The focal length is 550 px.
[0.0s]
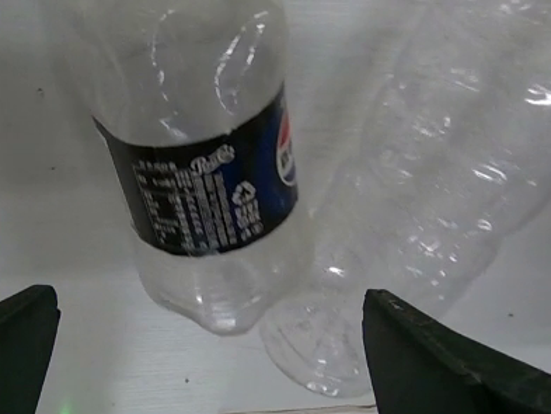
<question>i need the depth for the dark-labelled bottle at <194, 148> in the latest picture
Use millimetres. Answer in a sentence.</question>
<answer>The dark-labelled bottle at <194, 148> in the latest picture appears at a camera distance of 135 mm.</answer>
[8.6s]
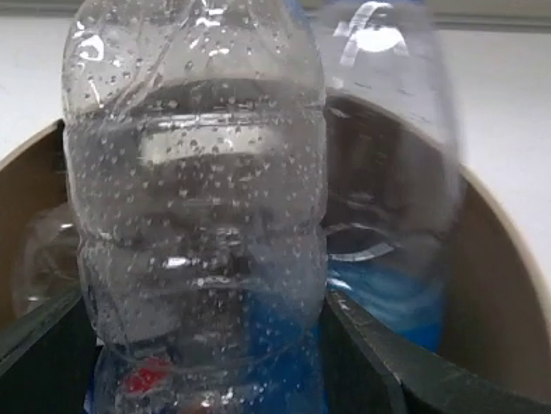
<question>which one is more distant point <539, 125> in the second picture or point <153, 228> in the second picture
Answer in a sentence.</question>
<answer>Seen from the camera, of point <539, 125> in the second picture and point <153, 228> in the second picture the further one is point <539, 125> in the second picture.</answer>
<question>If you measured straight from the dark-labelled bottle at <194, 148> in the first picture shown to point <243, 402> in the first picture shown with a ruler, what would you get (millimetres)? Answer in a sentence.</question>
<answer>The distance from the dark-labelled bottle at <194, 148> in the first picture shown to point <243, 402> in the first picture shown is 253 mm.</answer>
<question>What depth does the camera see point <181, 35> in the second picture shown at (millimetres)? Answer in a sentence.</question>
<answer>Point <181, 35> in the second picture shown sits 120 mm from the camera.</answer>
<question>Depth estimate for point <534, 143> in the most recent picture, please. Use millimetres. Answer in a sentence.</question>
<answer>The estimated depth of point <534, 143> in the most recent picture from the camera is 542 mm.</answer>
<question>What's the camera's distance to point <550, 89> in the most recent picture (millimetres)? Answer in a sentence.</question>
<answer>Point <550, 89> in the most recent picture has a depth from the camera of 589 mm.</answer>
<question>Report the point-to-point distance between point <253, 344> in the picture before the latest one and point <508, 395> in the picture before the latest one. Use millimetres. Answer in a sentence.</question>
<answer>The direct distance between point <253, 344> in the picture before the latest one and point <508, 395> in the picture before the latest one works out to 235 mm.</answer>
